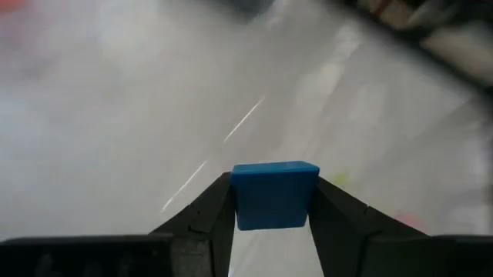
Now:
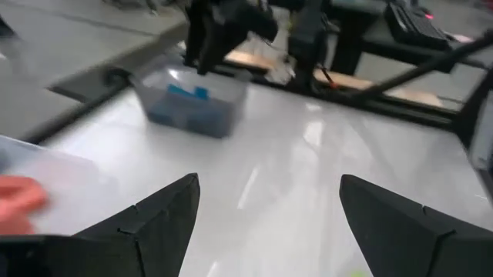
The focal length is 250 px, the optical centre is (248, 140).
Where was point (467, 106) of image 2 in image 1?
out of view
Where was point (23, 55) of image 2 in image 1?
out of view
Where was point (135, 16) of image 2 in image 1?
out of view
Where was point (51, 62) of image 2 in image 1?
out of view
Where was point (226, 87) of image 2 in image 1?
out of view
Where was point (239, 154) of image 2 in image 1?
[258, 32]
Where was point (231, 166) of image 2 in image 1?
[245, 40]
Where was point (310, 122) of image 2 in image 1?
[344, 31]
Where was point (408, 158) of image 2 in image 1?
[432, 99]
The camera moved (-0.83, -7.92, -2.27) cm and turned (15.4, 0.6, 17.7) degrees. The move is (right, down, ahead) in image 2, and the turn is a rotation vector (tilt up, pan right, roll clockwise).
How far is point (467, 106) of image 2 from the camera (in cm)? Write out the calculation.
Same point in image 1: out of view, so can't triangulate
Depth ≈ 50.1 cm
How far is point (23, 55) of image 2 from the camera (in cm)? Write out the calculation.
Same point in image 1: out of view, so can't triangulate
Depth ≈ 239.0 cm
